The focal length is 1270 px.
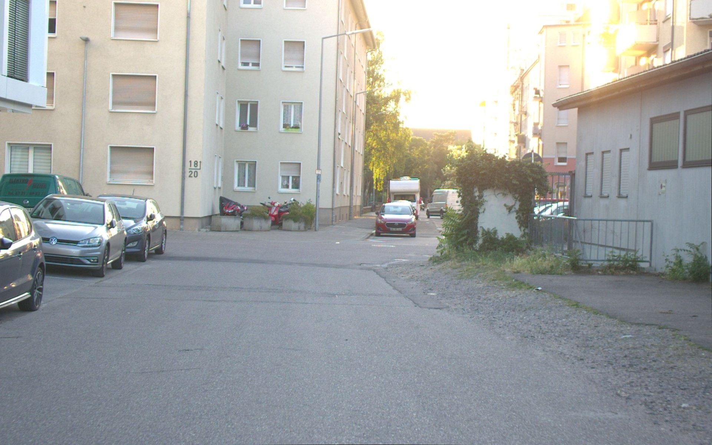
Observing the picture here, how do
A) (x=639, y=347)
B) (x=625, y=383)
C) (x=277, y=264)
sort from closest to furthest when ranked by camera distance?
(x=625, y=383), (x=639, y=347), (x=277, y=264)

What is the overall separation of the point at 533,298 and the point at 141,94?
32.1 metres

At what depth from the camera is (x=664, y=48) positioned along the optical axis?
63.3 m

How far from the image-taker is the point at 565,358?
12.7 m

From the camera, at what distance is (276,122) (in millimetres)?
65512

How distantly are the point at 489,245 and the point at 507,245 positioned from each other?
1.48 feet

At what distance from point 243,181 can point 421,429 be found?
57.5 meters

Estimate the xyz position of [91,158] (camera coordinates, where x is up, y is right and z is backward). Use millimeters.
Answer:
(2274, -10081, -48843)

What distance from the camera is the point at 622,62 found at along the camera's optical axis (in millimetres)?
72888

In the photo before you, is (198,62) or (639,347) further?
(198,62)

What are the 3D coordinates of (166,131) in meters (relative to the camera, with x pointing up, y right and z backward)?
(3.33, -7.20, -48.89)

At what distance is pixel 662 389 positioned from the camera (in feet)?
33.7

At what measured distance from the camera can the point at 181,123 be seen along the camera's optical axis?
48875 millimetres

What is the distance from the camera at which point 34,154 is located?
49.3m

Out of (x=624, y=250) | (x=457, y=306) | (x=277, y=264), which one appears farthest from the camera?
(x=277, y=264)

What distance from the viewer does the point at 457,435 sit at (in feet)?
27.6

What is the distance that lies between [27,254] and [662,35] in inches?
2003

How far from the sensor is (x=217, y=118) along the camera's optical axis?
4966 centimetres

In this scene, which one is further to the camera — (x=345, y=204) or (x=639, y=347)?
(x=345, y=204)

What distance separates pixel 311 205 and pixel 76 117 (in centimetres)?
1102

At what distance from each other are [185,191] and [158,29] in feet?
20.7

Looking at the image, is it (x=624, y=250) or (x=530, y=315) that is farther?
(x=624, y=250)

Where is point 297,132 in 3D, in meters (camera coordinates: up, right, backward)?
(4.38, -2.87, -65.50)
